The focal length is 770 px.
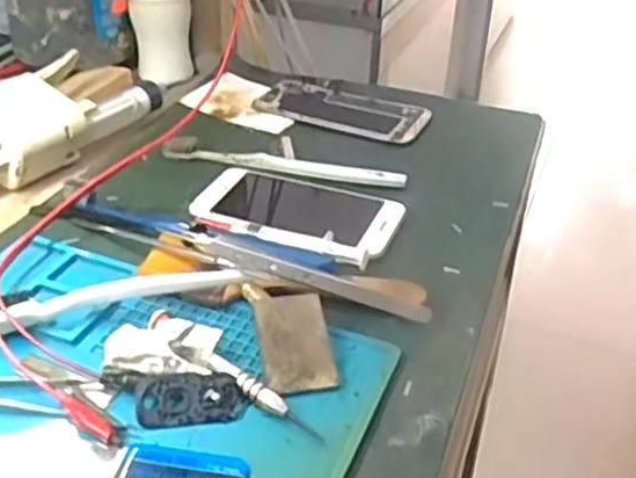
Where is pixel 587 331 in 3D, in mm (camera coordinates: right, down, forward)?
(540, 183, 1542)

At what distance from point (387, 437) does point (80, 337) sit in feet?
0.554

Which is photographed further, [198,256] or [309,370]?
[198,256]

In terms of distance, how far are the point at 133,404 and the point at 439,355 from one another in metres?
0.157

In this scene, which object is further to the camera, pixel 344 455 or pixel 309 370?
pixel 309 370

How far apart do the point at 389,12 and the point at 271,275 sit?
991 millimetres

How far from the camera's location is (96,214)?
49.6 cm

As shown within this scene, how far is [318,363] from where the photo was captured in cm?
39.1

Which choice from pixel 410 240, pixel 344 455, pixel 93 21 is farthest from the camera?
pixel 93 21

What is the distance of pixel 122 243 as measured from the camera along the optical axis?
48.5cm

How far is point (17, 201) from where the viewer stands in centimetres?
52.7

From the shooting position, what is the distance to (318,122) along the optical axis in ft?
2.103

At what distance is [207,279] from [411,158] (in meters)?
0.212

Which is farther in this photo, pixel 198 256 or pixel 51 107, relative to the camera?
pixel 51 107

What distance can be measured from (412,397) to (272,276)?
0.103 metres

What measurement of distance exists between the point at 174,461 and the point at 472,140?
0.380 m

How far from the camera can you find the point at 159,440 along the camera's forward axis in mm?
354

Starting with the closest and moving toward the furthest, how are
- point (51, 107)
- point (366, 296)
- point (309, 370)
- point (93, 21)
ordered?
point (309, 370), point (366, 296), point (51, 107), point (93, 21)

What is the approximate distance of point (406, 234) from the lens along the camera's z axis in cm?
49.8

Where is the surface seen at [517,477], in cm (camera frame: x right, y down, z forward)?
(31.8, 37.8, 124.3)

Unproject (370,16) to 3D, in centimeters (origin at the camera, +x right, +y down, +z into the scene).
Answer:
(8.8, -37.3, 127.5)

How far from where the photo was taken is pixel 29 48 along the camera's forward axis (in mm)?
666

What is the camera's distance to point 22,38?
676 millimetres
